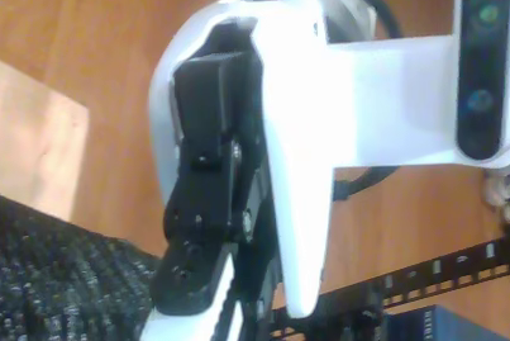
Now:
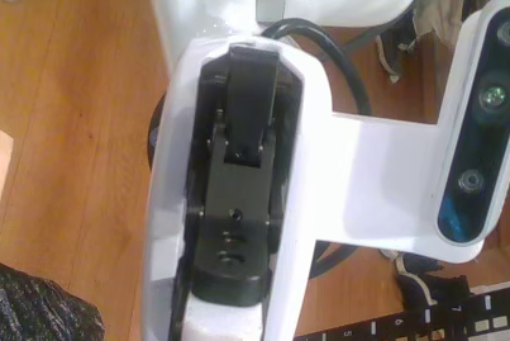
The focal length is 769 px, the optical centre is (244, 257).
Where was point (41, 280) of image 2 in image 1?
[115, 240]
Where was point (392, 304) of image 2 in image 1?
hidden
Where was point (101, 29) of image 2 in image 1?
out of view
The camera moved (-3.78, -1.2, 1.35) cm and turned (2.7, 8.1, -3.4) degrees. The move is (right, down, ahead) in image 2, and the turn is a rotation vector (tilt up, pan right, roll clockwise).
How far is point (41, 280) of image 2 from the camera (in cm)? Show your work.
In image 1: (115, 240)
Lens distortion: small
Corrected for the turn = (115, 240) rotated by (-2.7, -8.1, 3.4) degrees = (0, 265)
Shift in x = 0 − 41 = -41 px
Pixels from centre = 0 − 244 = -244 px
Depth = (focal length × move right − pixels from centre × move ahead) ÷ shift = (769 × (-3.78) − (-244) × 1.35) ÷ (-41) = (-2906.82 − (-329.4)) ÷ (-41) = -2577.42 ÷ (-41) = 62.9 cm
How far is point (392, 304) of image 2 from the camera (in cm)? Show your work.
In image 1: hidden, so can't triangulate
Estimated depth ≈ 322.1 cm
